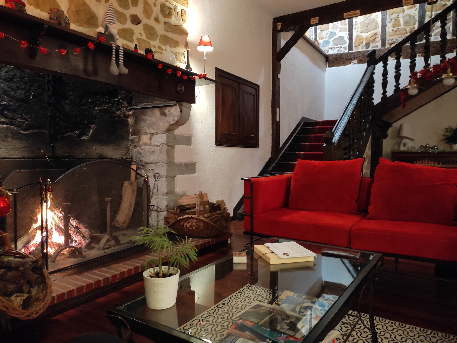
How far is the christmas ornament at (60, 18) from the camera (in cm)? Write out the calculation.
Opposite edges: (49, 14), (69, 22)
Physical span ≈ 15.3 cm
Apparent span = √((69 − 49)² + (22 − 14)²) = 22 px
Focal length ≈ 340 px
Depth = focal length × physical span / apparent span = 340 × 15.3 / 22 = 236.5 cm
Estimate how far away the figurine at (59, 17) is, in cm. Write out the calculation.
Opposite edges: (49, 14), (69, 21)
Physical span ≈ 15.2 cm
Apparent span = √((69 − 49)² + (21 − 14)²) = 21 px
Depth = focal length × physical span / apparent span = 340 × 15.2 / 21 = 246.1 cm
